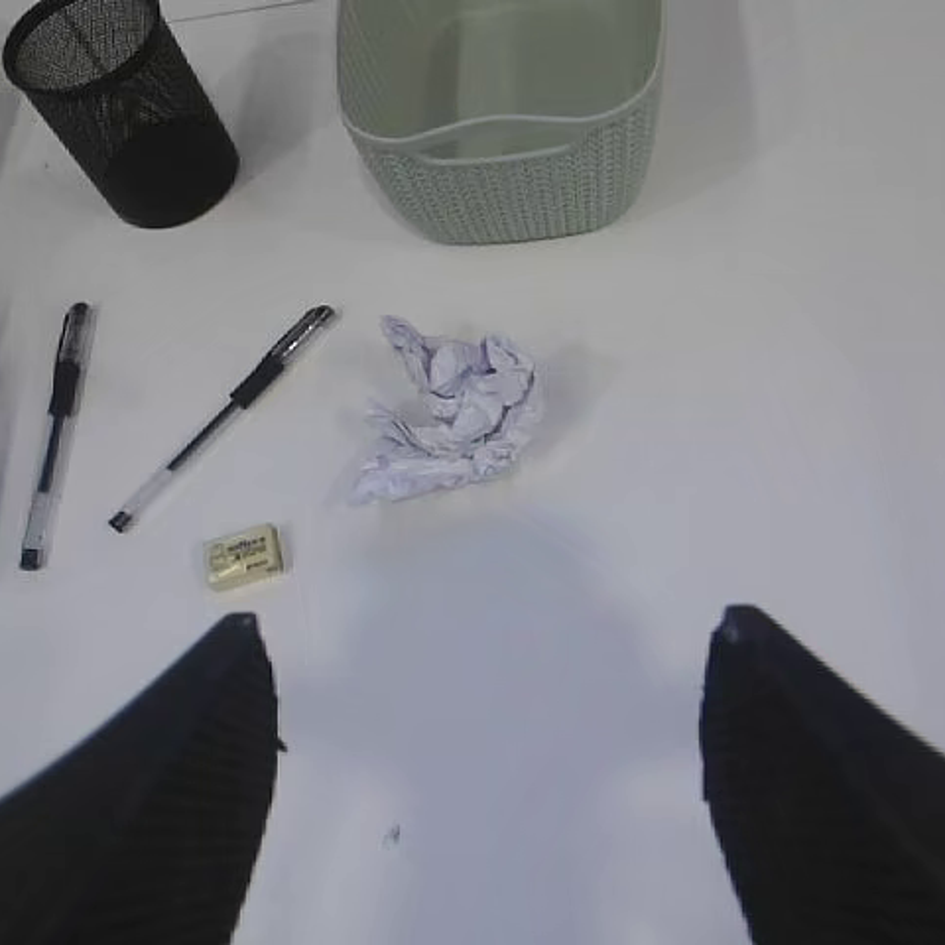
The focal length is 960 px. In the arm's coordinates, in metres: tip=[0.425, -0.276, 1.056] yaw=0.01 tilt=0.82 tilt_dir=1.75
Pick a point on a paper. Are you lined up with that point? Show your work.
Paper: pixel (459, 414)
Going straight down, the gripper lands at: (594, 758)
Error right in the picture ≈ -0.052 m
Error up in the picture ≈ 0.147 m
Picture right, in the arm's axes = (cos(yaw), sin(yaw)) = (cos(0.01), sin(0.01)) = (1.000, 0.010)
Picture up, in the arm's axes = (-sin(yaw), cos(yaw)) = (-0.010, 1.000)
Move = error right * picture right + error up * picture up = -0.052 * (1.000, 0.010) + 0.147 * (-0.010, 1.000) = (-0.053, 0.146) m
New position = tip + move = (0.425, -0.276) + (-0.053, 0.146) = (0.372, -0.130) m
Length of the move = sqrt((-0.053)^2 + 0.146^2) = 0.155 m
Lined up (within 0.02 m)? 0.155 >= 0.02, so no
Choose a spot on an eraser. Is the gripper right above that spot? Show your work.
Eraser: pixel (243, 556)
Going straight down, the gripper lands at: (594, 758)
Error right in the picture ≈ -0.152 m
Error up in the picture ≈ 0.090 m
Picture right, in the arm's axes = (cos(yaw), sin(yaw)) = (cos(0.01), sin(0.01)) = (1.000, 0.010)
Picture up, in the arm's axes = (-sin(yaw), cos(yaw)) = (-0.010, 1.000)
Move = error right * picture right + error up * picture up = -0.152 * (1.000, 0.010) + 0.090 * (-0.010, 1.000) = (-0.153, 0.088) m
New position = tip + move = (0.425, -0.276) + (-0.153, 0.088) = (0.272, -0.188) m
Length of the move = sqrt((-0.153)^2 + 0.088^2) = 0.177 m
Lined up (within 0.02 m)? 0.177 >= 0.02, so no
